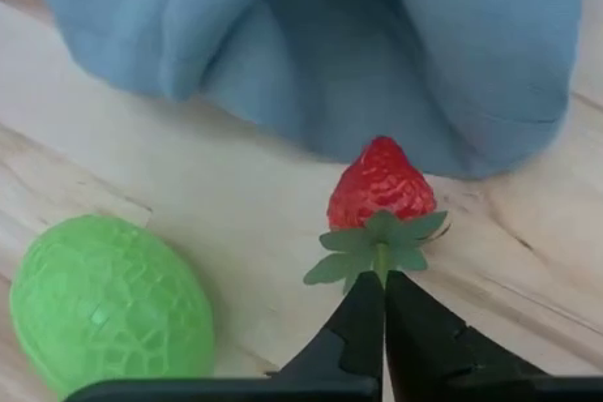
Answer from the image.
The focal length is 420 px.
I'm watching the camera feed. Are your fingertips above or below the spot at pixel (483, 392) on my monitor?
above
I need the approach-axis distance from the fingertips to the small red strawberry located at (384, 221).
1.0 cm
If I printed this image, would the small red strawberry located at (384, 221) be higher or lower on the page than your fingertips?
higher
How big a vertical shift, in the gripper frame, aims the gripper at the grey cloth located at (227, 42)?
6.0 cm up
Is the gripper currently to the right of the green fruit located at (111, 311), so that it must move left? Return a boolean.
true
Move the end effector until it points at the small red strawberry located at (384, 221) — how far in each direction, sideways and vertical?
0.1 cm right / 1.5 cm up
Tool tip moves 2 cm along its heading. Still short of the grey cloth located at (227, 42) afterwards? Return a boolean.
true
